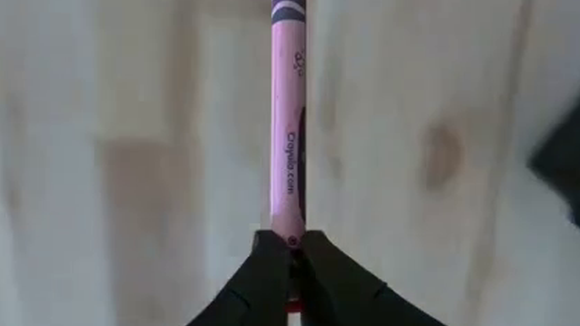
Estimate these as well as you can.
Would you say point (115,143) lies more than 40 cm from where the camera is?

No.

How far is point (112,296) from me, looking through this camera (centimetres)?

Approximately 20 cm.

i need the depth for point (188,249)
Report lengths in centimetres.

Approximately 20 cm.

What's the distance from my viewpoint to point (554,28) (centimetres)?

Approximately 21 cm.

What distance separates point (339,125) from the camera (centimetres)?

Approximately 20 cm.

